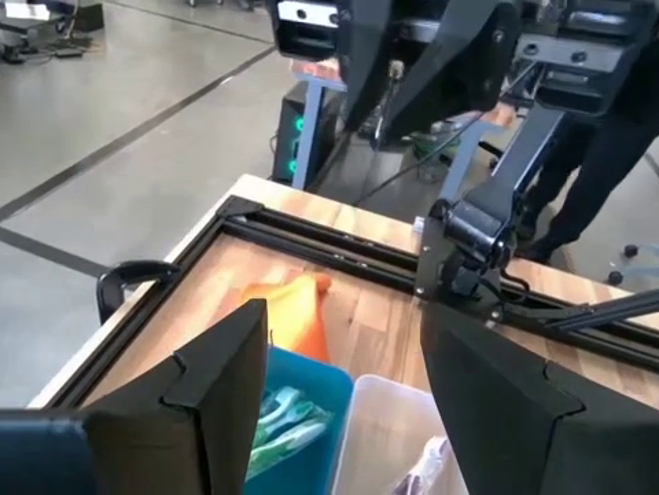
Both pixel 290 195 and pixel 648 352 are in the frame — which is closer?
pixel 648 352

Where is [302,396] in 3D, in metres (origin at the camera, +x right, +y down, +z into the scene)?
(-0.028, 0.154, 0.456)

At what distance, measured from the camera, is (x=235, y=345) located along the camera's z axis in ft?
0.26

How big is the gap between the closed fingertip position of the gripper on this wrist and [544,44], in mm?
177

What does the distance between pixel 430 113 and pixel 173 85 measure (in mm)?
3540

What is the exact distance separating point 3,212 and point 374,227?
6.131 ft

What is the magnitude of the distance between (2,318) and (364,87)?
1711mm

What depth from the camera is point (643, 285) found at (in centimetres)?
236.3

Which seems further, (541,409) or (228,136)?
(228,136)

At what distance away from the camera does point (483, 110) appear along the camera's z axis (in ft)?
0.75

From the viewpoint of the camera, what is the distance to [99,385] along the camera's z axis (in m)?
0.44

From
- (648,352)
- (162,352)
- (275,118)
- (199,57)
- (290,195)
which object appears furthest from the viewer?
(199,57)

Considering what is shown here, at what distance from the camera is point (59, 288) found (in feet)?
5.22

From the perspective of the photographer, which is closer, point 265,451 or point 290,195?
point 265,451

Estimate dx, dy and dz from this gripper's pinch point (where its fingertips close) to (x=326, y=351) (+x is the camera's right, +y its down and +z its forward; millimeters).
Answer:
(-9, 95, 386)

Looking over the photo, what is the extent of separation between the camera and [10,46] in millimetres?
3146

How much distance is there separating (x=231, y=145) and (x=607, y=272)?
2225mm

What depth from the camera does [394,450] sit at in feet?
1.49

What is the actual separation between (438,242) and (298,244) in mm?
227

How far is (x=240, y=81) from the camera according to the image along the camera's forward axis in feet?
11.91

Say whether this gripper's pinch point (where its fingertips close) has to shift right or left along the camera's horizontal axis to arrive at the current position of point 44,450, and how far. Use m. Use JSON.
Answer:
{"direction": "left", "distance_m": 0.027}

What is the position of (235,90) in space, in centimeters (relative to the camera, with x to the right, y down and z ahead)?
(-74.4, -123.9, 347.0)

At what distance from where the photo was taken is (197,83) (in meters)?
3.44

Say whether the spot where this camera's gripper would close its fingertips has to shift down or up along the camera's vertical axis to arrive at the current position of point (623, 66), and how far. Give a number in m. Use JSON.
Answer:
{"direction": "up", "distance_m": 0.100}

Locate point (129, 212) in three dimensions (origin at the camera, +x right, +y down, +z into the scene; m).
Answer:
(-0.939, -0.165, 2.036)

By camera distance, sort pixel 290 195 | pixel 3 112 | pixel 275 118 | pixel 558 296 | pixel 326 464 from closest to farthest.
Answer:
1. pixel 326 464
2. pixel 558 296
3. pixel 290 195
4. pixel 3 112
5. pixel 275 118

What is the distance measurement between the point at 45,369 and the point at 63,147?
1520mm
